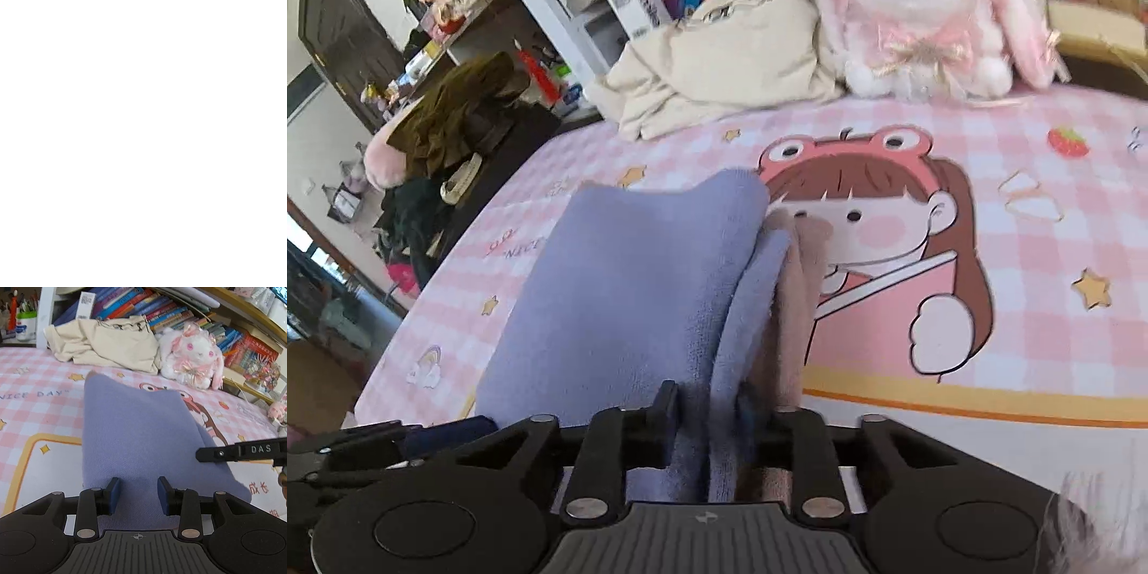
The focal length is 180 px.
dist the cream bag at (114, 342) to the spot at (281, 513): 56.8 centimeters
dist the pink checked bed at (7, 407) to the spot at (20, 446): 9.9 centimeters
dist the spot at (264, 340) to the spot at (172, 307): 39.1 centimeters
